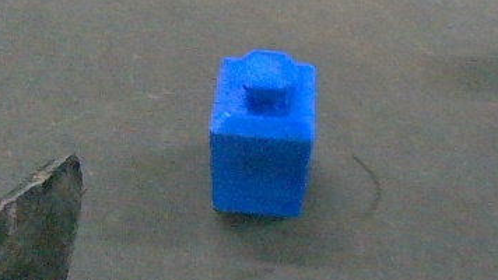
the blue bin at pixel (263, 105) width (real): 4.6 cm.
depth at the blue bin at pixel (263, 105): 25.1 cm.
